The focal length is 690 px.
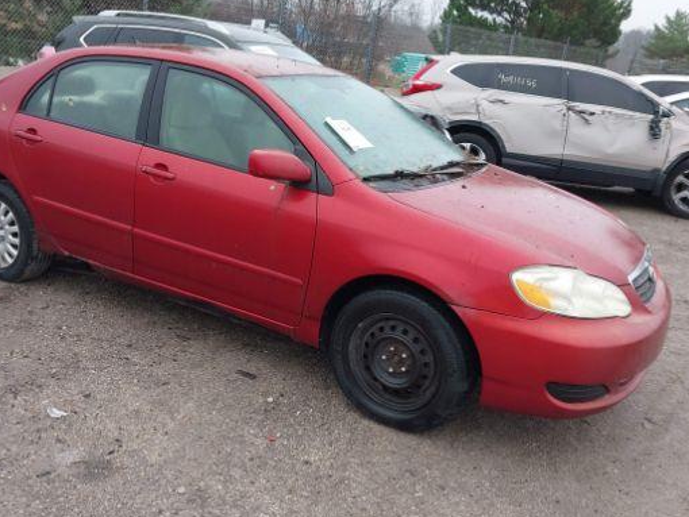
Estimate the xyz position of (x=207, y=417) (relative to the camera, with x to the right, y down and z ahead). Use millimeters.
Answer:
(-629, 729, 3162)

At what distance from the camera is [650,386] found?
13.1 feet

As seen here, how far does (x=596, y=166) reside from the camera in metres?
8.34

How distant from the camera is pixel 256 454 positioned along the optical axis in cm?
295

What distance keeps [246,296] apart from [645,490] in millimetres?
1989

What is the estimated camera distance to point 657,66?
90.0 ft

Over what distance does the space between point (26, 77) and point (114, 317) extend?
5.20 feet

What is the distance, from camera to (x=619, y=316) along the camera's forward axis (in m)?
3.01

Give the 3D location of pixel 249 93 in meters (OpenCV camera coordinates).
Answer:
(-0.48, -0.83, 3.47)

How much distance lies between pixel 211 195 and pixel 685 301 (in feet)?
12.9

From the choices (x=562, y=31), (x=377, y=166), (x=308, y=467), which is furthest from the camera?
(x=562, y=31)

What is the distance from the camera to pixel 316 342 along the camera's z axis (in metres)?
3.38

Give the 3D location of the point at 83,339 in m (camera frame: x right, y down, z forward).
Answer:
(-1.44, 0.45, 3.75)

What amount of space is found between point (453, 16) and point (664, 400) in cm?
2448

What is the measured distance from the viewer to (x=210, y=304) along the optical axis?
12.0 feet

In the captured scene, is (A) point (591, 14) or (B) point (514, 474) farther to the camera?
(A) point (591, 14)

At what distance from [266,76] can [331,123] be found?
0.44 m

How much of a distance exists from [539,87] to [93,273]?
606 cm

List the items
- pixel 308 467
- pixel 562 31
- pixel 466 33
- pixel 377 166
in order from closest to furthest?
1. pixel 308 467
2. pixel 377 166
3. pixel 466 33
4. pixel 562 31

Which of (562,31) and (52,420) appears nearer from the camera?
(52,420)

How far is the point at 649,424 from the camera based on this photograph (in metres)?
3.59

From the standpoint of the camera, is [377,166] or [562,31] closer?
[377,166]

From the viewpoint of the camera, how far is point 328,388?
3551 millimetres
